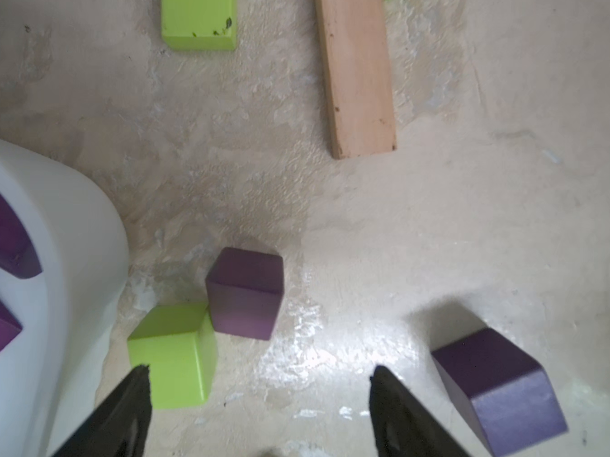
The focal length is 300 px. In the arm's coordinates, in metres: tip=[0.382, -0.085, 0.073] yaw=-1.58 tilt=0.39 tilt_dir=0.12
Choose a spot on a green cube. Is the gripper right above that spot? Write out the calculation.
Green cube: at (173, 352)
Going straight down, the gripper lands at: (266, 328)
Gap right in the image ~ -0.038 m
Gap up in the image ~ -0.006 m
Image right, in the arm's axes = (cos(yaw), sin(yaw)) = (cos(-1.58), sin(-1.58)) = (-0.009, -1.000)
Image up, in the arm's axes = (-sin(yaw), cos(yaw)) = (1.000, -0.009)
Move = gap right * image right + gap up * image up = -0.038 * (-0.009, -1.000) + (-0.006) * (1.000, -0.009) = (-0.006, 0.038) m
New position = tip + move = (0.382, -0.085) + (-0.006, 0.038) = (0.376, -0.047) m
Distance to move = sqrt((-0.006)**2 + 0.038**2) = 0.038 m
Lined up (within 0.02 m)? 0.038 >= 0.02, so no
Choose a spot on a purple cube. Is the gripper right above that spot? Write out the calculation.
Purple cube: at (244, 293)
Going straight down, the gripper lands at: (266, 328)
Gap right in the image ~ -0.007 m
Gap up in the image ~ 0.020 m
Image right, in the arm's axes = (cos(yaw), sin(yaw)) = (cos(-1.58), sin(-1.58)) = (-0.009, -1.000)
Image up, in the arm's axes = (-sin(yaw), cos(yaw)) = (1.000, -0.009)
Move = gap right * image right + gap up * image up = -0.007 * (-0.009, -1.000) + 0.020 * (1.000, -0.009) = (0.020, 0.007) m
New position = tip + move = (0.382, -0.085) + (0.020, 0.007) = (0.402, -0.078) m
Distance to move = sqrt(0.020**2 + 0.007**2) = 0.021 m
Lined up (within 0.02 m)? 0.021 >= 0.02, so no
